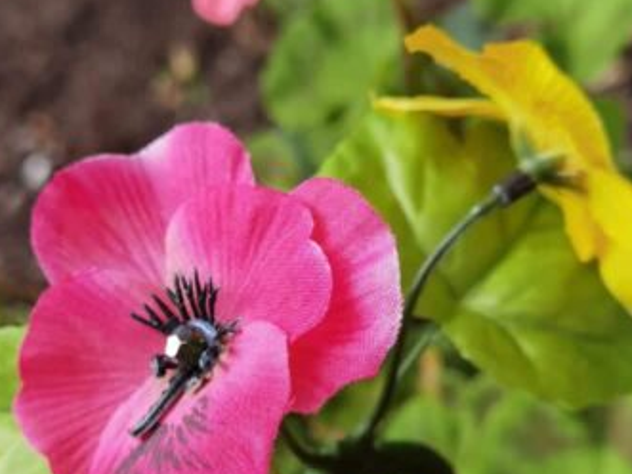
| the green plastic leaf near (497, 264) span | 6.8 centimetres |
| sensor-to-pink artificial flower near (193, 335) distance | 33.1 centimetres |
